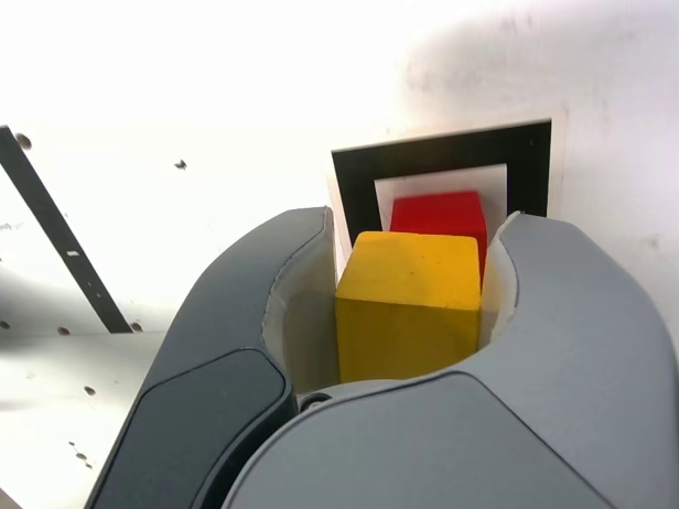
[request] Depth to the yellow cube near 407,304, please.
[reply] 11.4 cm
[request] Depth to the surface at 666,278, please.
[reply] 21.6 cm
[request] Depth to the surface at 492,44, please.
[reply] 17.1 cm
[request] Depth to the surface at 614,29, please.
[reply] 16.3 cm
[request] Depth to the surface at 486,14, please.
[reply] 16.6 cm
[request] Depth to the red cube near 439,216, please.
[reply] 19.2 cm
